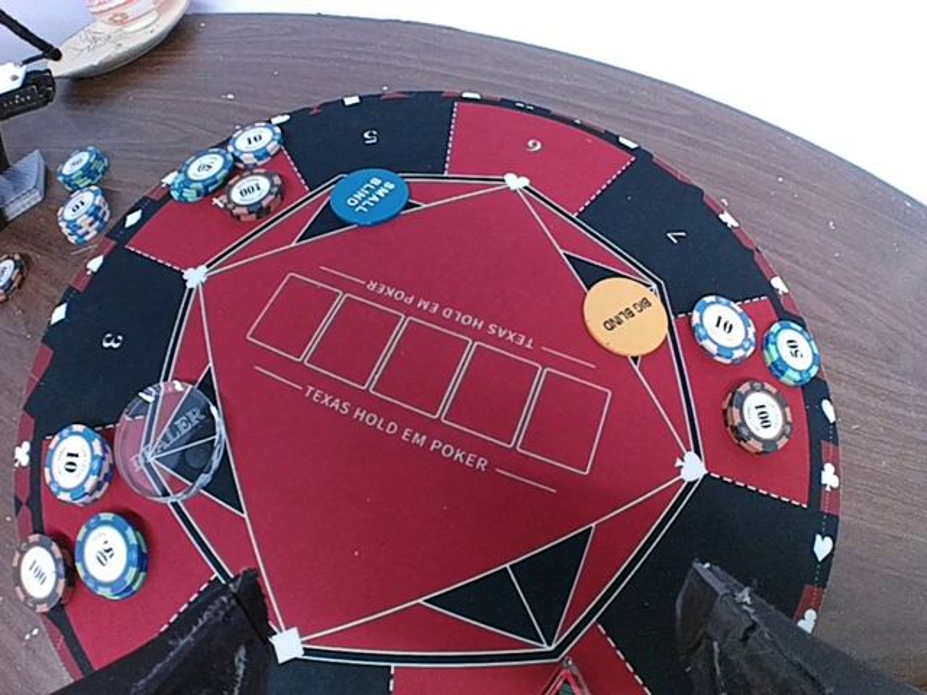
the blue small-blind button seen at column 370, row 196 distance from viewpoint (mm) = 288
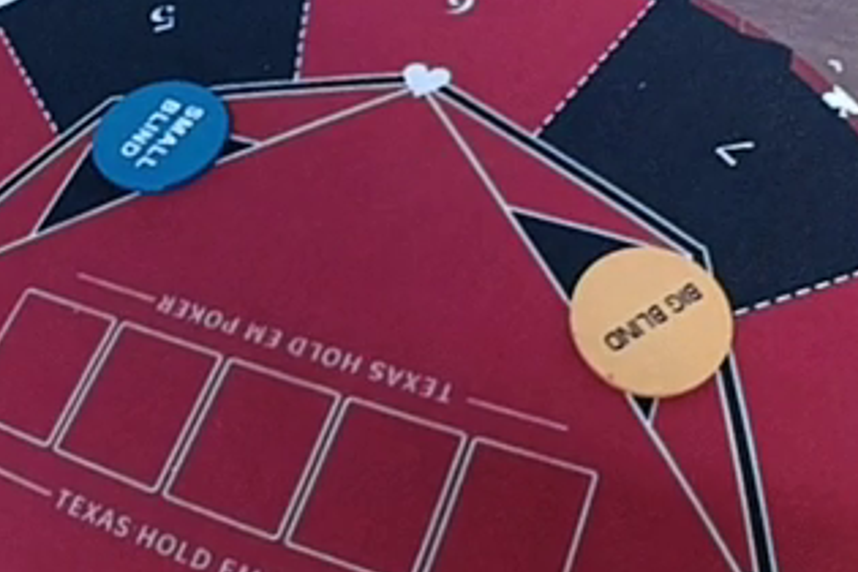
the blue button distance from viewpoint (mm) = 313
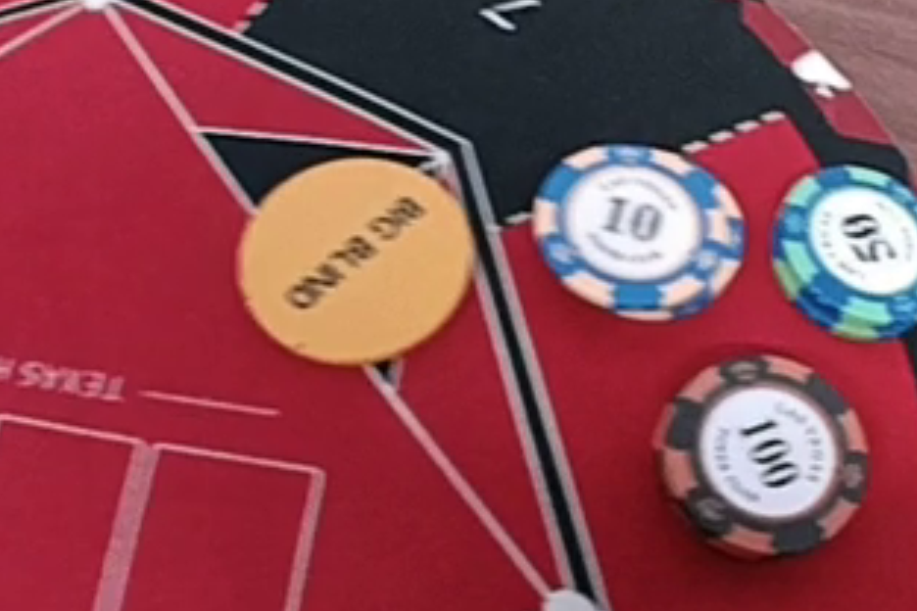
the orange button distance from viewpoint (mm) = 203
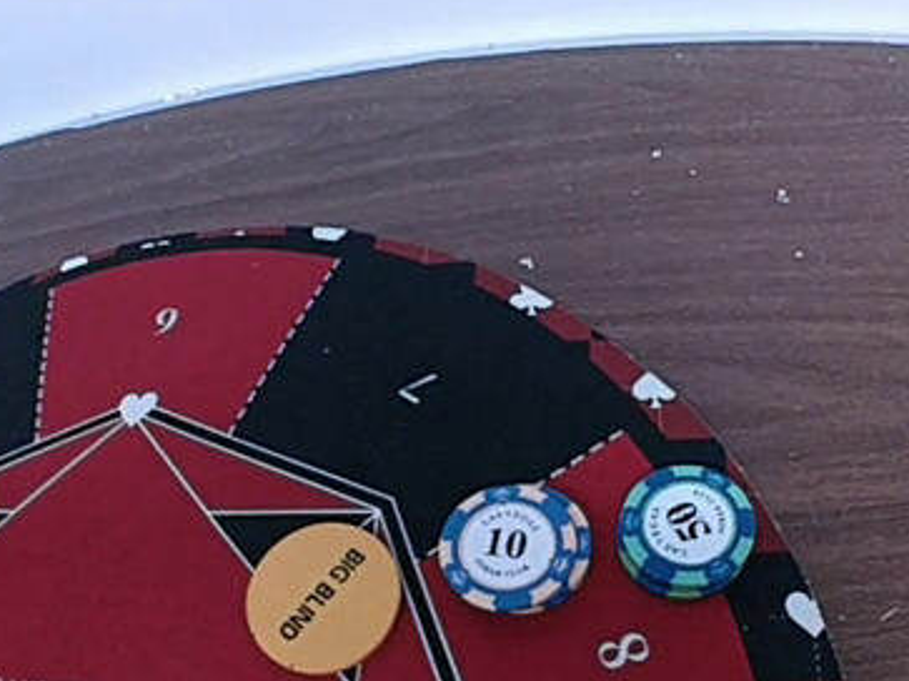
the orange big blind button distance from viewpoint (mm) = 246
